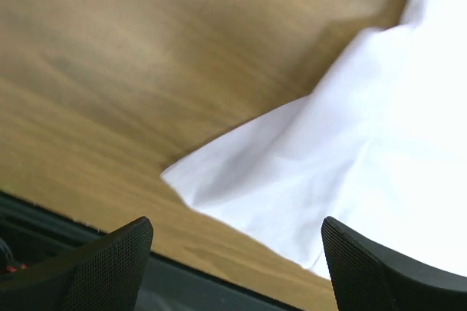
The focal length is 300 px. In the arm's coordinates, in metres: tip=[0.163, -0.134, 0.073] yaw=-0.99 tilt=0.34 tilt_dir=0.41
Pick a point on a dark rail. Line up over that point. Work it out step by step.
Dark rail: at (199, 299)
Spot straight below the gripper: (232, 166)
Error right in the picture ≈ -0.034 m
Error up in the picture ≈ -0.139 m
Picture right, in the arm's axes = (cos(yaw), sin(yaw)) = (cos(-0.99), sin(-0.99)) = (0.549, -0.836)
Picture up, in the arm's axes = (-sin(yaw), cos(yaw)) = (0.836, 0.549)
Move = error right * picture right + error up * picture up = -0.034 * (0.549, -0.836) + (-0.139) * (0.836, 0.549) = (-0.135, -0.048) m
Goal = tip + move = (0.163, -0.134) + (-0.135, -0.048) = (0.028, -0.182) m
Distance to move = sqrt((-0.135)^2 + (-0.048)^2) = 0.143 m
Lined up already (within 0.02 m)? 0.143 >= 0.02, so no
